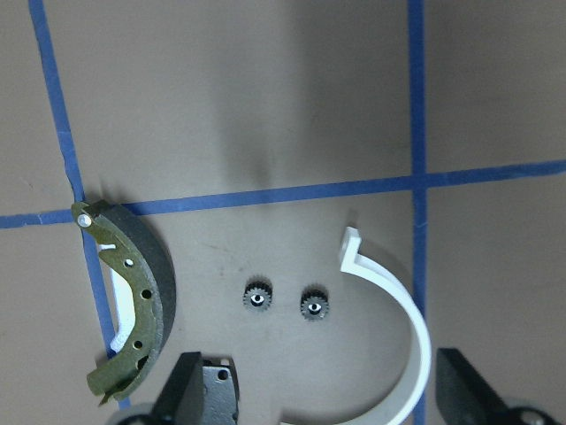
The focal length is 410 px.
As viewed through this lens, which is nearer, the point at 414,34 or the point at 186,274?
the point at 414,34

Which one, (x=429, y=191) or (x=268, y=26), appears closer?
(x=268, y=26)

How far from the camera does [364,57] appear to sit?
269 mm

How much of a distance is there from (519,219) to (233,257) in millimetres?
207

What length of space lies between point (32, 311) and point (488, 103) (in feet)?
1.20

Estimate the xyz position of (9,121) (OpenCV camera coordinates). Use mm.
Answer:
(-191, -64, 283)

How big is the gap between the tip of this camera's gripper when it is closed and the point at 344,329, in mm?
161

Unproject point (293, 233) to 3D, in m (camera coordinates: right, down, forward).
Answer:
(0.006, 0.014, 0.297)

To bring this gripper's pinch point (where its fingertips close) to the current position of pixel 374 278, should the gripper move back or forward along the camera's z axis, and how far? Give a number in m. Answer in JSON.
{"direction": "forward", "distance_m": 0.120}

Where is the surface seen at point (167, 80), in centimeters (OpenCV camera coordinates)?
(-7.9, -9.0, 27.5)

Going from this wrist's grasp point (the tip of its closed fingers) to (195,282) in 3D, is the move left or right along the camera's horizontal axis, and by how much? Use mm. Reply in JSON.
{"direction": "left", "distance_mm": 80}

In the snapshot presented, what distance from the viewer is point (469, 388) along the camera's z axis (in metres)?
0.12

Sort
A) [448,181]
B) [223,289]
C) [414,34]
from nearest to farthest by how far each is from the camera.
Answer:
[414,34]
[448,181]
[223,289]

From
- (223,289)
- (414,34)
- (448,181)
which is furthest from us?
(223,289)

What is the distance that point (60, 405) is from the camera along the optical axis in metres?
0.34

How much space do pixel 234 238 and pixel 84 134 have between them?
127 mm

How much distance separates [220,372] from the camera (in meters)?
0.32

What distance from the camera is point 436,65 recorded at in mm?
269

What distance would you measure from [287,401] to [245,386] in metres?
0.04

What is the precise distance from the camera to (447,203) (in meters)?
0.29

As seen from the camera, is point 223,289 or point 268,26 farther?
point 223,289

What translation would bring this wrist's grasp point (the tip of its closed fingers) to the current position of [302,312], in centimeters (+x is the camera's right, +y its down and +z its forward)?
(0.0, 1.6, 14.9)

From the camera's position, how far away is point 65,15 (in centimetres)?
26.7

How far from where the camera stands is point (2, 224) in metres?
0.30

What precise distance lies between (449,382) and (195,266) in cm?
20.9

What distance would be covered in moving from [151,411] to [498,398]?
9.5cm

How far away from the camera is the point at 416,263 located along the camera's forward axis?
0.986 feet
